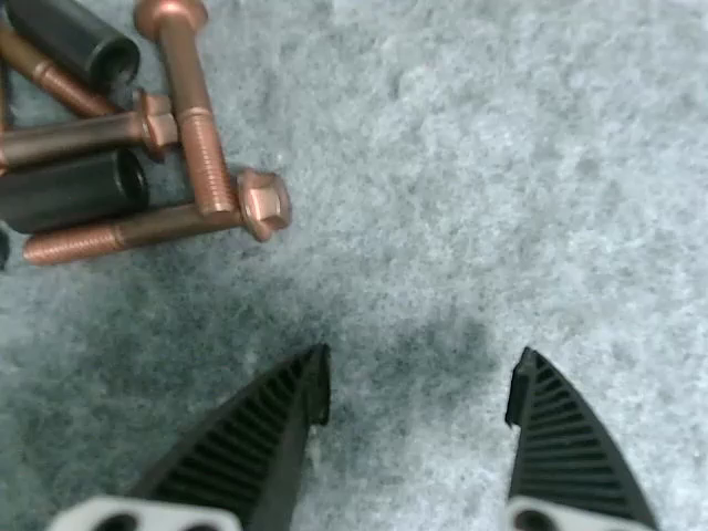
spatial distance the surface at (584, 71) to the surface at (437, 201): 6.0 cm
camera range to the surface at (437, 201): 14.4 cm
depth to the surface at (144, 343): 14.0 cm
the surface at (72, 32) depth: 14.3 cm
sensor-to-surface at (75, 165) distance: 13.6 cm
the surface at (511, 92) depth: 14.9 cm
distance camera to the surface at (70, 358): 14.0 cm
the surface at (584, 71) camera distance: 15.0 cm
